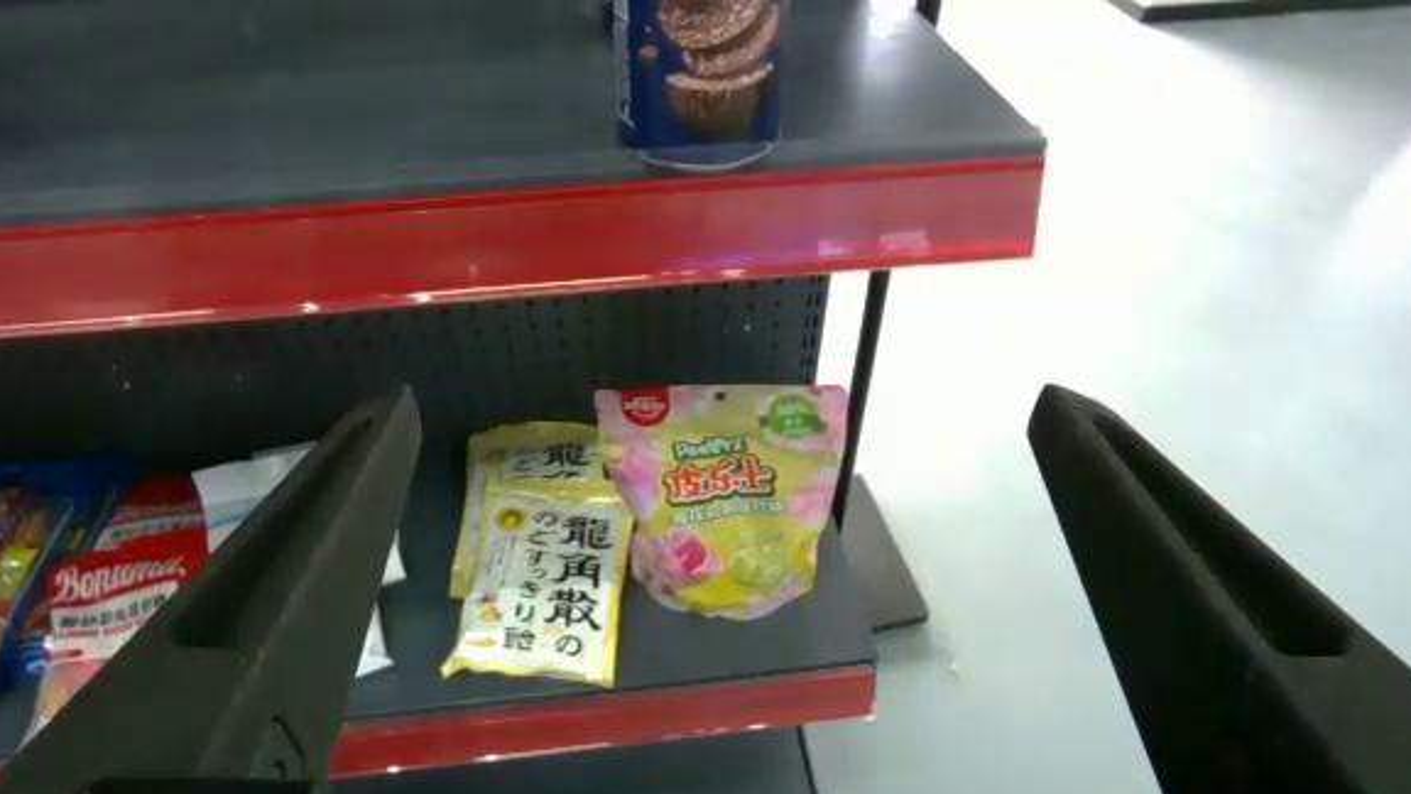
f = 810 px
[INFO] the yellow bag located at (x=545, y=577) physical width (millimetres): 121
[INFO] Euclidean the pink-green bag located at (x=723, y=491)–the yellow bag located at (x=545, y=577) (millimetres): 176
